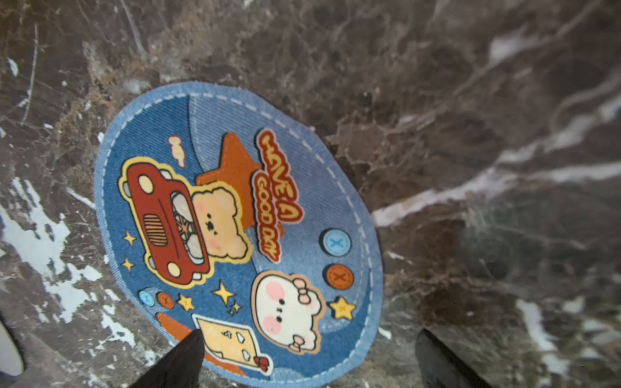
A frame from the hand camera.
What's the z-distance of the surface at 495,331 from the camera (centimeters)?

9.4 cm.

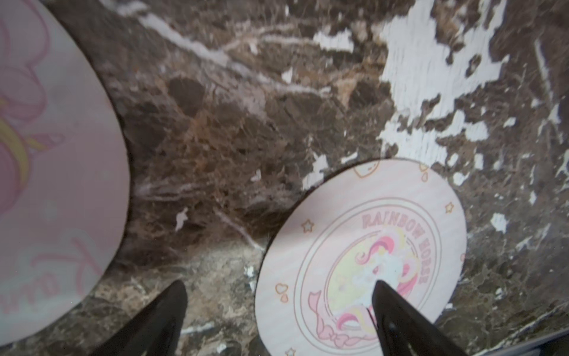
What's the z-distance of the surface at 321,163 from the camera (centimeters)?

12.1 cm.

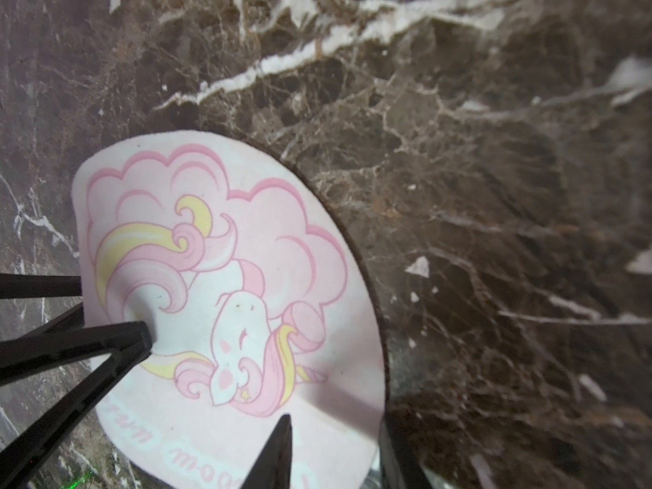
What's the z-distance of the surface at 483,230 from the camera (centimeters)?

7.6 cm.

